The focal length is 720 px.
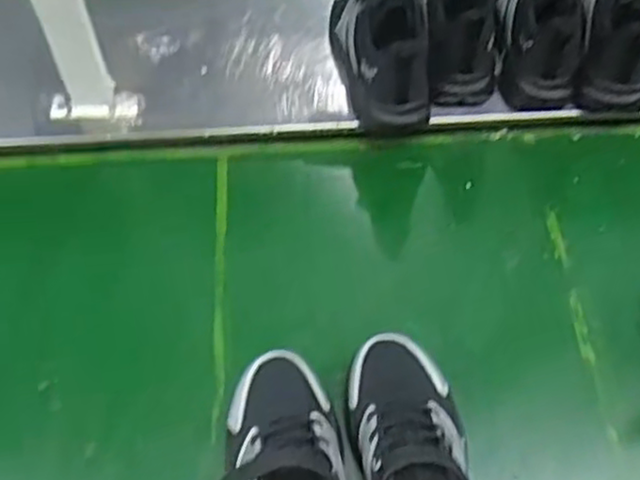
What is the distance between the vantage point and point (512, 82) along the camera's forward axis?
0.783 metres

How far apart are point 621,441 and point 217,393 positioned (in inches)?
13.88

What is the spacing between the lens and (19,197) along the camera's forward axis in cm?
73.3

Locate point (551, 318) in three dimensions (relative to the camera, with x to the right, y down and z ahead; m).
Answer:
(0.217, 0.074, 0.659)

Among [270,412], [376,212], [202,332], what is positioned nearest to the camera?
[270,412]

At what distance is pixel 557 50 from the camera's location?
2.371 ft

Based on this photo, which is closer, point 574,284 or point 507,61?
point 574,284

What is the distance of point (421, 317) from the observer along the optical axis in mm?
660

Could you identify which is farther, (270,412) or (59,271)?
(59,271)

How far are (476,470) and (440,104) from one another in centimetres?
39.5

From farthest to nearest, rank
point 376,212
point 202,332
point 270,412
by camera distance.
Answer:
point 376,212, point 202,332, point 270,412

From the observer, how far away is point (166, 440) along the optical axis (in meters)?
0.602

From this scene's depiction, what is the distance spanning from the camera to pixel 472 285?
2.235 feet

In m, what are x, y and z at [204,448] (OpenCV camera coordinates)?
(-0.096, 0.175, 0.594)

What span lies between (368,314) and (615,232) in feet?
0.882

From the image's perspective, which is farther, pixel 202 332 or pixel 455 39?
pixel 455 39

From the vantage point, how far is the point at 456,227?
72.4cm

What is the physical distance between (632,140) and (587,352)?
0.896ft

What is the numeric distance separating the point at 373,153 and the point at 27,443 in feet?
1.415

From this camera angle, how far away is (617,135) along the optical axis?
78.7cm

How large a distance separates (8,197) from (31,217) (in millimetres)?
36

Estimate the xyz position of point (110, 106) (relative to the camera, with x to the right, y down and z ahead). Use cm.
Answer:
(-21.7, -13.7, 77.1)

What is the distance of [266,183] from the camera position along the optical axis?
74.2 centimetres
